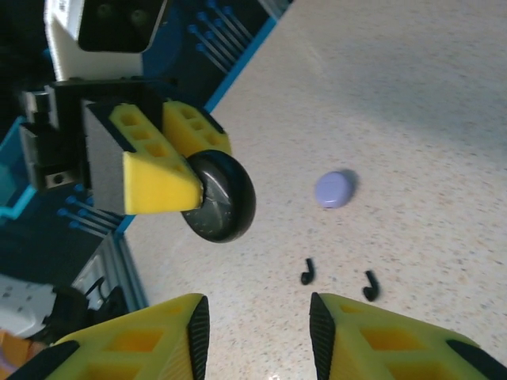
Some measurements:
Must the end effector translate rightward to align with the tiny black stemmed earbuds at pixel (308, 272)? Reply YES or NO. YES
